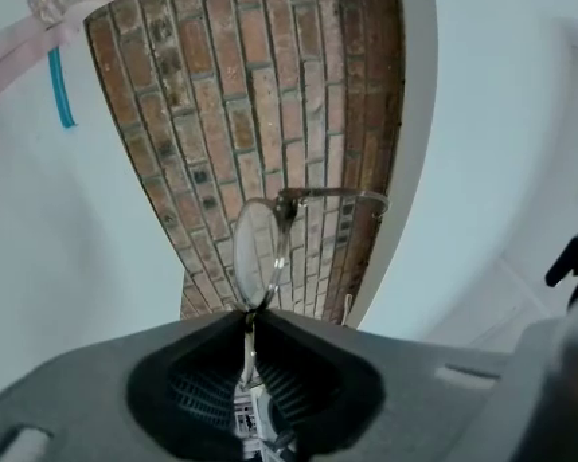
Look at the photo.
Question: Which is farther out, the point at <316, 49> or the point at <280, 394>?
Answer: the point at <316, 49>

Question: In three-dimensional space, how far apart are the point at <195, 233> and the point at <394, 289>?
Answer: about 0.84m

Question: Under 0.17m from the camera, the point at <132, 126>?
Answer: no

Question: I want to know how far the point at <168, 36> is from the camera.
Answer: about 0.24m

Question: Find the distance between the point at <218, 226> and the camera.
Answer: about 0.55m

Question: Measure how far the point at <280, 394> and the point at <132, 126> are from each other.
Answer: about 0.49m

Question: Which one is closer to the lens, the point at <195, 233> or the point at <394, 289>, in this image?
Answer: the point at <195, 233>

